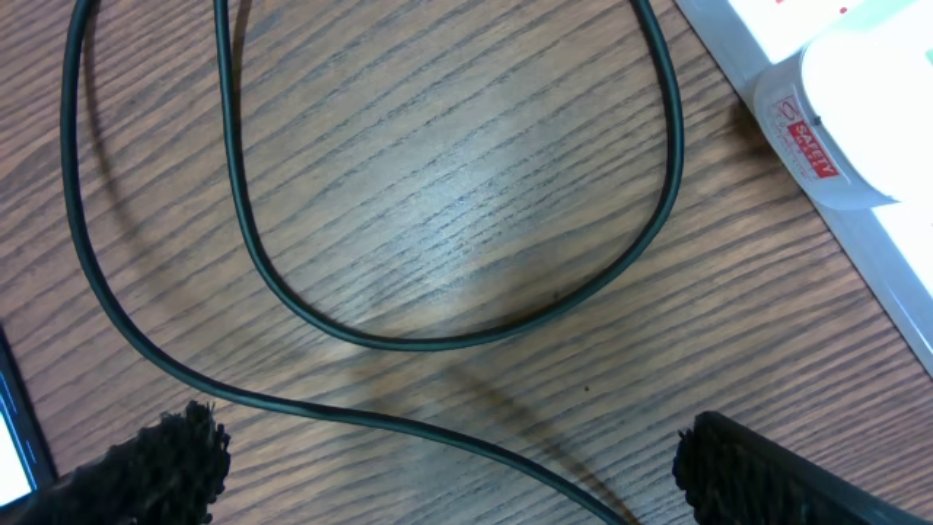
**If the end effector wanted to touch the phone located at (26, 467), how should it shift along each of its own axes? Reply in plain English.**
Shift 167 millimeters left, 76 millimeters down and 58 millimeters forward.

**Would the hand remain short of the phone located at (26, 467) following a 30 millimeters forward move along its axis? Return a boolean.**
True

